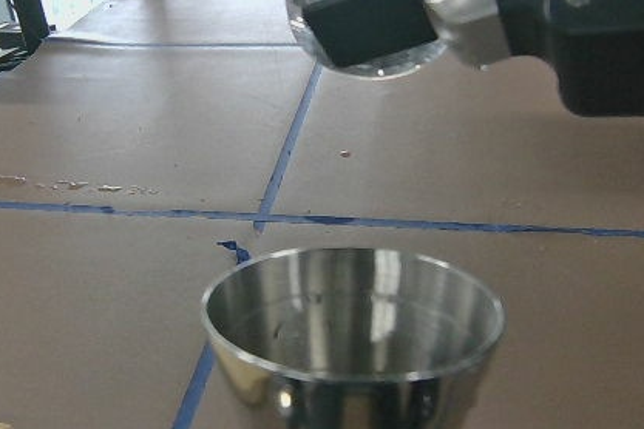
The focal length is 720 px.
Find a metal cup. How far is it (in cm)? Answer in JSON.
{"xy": [386, 403], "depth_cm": 17.0}
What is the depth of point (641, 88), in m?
0.121
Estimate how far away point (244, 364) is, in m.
0.178
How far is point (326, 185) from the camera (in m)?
0.624
